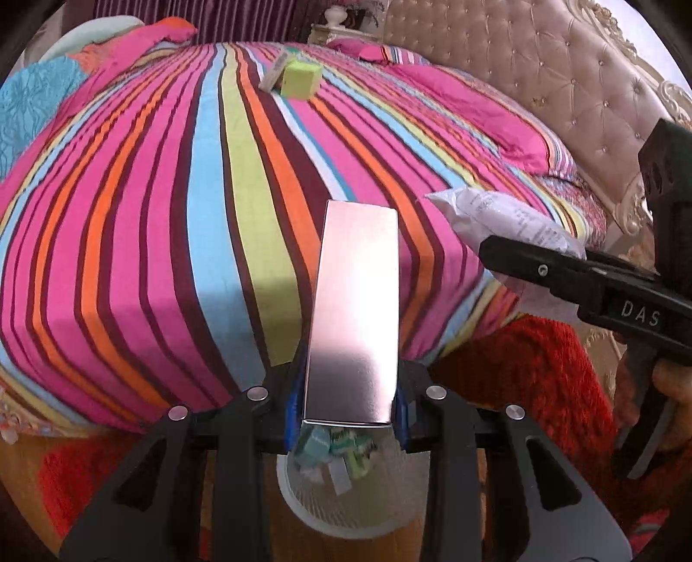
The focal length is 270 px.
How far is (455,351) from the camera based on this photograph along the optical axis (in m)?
0.444

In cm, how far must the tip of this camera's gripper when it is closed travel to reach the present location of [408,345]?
20.2

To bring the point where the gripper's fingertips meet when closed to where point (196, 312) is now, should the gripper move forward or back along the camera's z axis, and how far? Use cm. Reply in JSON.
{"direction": "forward", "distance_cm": 2.5}

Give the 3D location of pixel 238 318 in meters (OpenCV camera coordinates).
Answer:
(-0.073, 0.026, 0.171)

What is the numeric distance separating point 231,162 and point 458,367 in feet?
1.500

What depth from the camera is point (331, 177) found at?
0.233m

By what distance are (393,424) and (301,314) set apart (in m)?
0.126

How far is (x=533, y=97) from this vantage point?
0.605 metres

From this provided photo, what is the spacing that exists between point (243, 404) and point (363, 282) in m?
0.058

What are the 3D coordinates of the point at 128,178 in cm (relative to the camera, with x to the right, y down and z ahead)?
(-20.8, -9.8, 17.6)

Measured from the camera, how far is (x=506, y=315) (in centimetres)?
43.0

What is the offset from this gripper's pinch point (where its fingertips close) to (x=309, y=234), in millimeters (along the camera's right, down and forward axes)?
(-27, -70, 64)

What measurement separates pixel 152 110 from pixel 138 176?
0.206m

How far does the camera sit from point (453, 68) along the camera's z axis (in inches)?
34.38

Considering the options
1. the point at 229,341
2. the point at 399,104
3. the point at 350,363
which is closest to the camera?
the point at 350,363

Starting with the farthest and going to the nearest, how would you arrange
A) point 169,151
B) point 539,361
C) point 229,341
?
point 539,361 → point 169,151 → point 229,341

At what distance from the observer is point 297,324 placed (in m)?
0.197

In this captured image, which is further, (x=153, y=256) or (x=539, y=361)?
(x=539, y=361)

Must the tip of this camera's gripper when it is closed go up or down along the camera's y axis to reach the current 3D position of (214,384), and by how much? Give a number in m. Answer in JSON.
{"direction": "down", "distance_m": 0.059}

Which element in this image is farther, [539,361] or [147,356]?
[539,361]

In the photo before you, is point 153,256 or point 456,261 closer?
point 153,256

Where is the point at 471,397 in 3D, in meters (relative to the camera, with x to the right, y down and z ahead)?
(0.216, 0.200, 0.389)

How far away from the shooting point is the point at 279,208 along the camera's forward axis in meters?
0.198

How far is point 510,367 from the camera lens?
1.000ft

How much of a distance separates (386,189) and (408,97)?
50.4 centimetres

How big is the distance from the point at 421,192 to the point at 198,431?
27.0cm

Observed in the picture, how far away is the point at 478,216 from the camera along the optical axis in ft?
0.418
